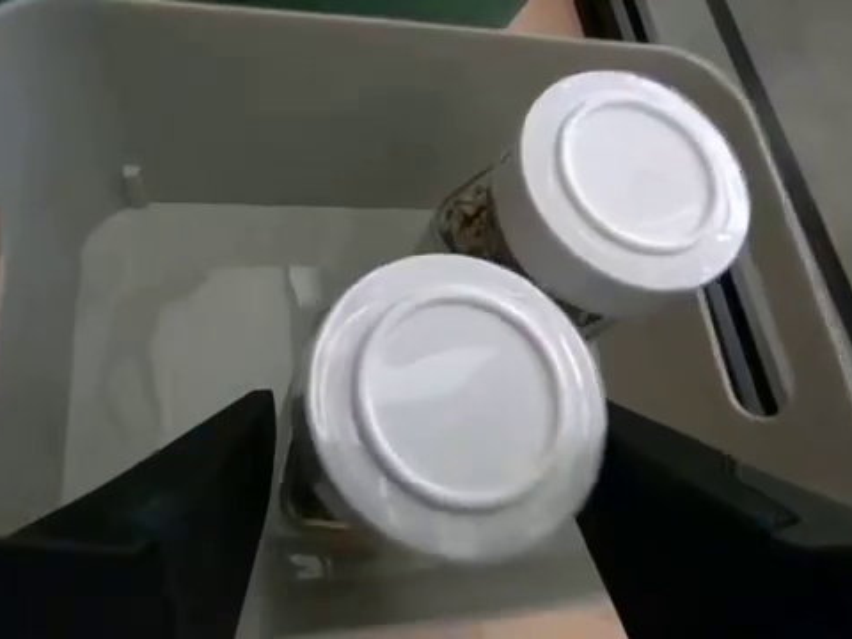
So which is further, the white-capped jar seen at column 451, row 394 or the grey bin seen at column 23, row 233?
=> The grey bin.
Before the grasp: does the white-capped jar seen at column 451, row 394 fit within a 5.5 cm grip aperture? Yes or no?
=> Yes.
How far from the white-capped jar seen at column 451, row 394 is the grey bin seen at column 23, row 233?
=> Around 121 mm.
